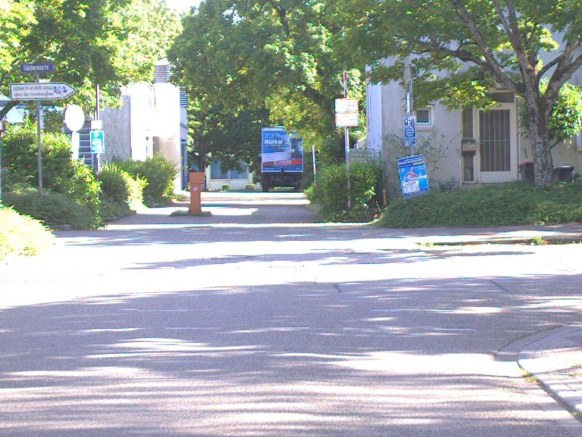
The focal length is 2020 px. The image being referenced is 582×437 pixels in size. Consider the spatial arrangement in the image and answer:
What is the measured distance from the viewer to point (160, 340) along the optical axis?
17097 millimetres

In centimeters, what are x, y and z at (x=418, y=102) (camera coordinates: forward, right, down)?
(5184, 327, -297)

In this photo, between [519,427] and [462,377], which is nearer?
[519,427]

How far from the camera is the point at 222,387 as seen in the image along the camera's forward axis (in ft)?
44.1

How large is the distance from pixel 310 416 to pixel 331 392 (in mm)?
1257

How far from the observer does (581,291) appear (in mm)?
22683

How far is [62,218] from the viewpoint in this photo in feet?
136

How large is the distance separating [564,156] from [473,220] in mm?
3434

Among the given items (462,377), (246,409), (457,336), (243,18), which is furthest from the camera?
(243,18)

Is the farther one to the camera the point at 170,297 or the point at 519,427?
the point at 170,297

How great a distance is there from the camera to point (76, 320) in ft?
63.8

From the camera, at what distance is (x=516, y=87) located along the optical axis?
52.1 metres

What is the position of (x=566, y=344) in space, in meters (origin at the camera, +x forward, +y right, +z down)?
(16.89, 2.31, 1.05)

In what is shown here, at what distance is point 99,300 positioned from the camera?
22.2 m

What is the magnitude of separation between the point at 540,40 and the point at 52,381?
29626mm

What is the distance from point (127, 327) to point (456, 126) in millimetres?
34001

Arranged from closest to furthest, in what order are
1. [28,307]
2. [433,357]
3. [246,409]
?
[246,409] < [433,357] < [28,307]

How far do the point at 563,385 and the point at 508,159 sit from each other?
38895 millimetres

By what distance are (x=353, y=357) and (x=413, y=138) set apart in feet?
120

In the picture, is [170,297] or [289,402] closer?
[289,402]

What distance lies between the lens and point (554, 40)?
44339 mm

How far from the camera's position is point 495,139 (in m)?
52.2

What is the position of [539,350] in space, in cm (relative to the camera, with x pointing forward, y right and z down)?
(1640, 202, 107)
